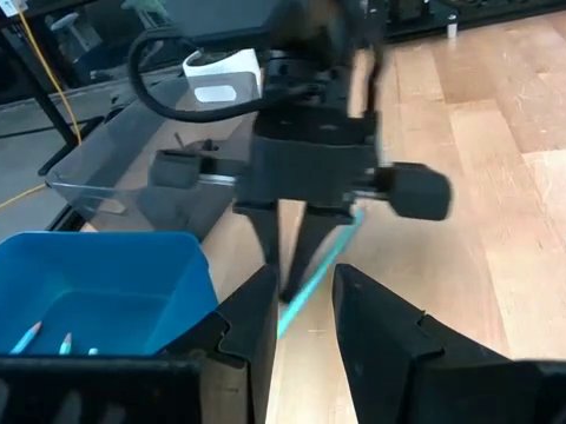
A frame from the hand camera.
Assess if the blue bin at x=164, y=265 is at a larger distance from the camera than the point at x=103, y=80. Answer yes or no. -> no
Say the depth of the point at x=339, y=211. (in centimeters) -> Around 23.7 centimetres.
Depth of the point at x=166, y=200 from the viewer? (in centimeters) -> Depth: 29.2 centimetres.
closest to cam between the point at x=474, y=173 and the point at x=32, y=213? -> The point at x=474, y=173.
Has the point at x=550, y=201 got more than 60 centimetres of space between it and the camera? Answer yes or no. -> no
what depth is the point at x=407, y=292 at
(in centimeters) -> It's roughly 25.2 centimetres from the lens.
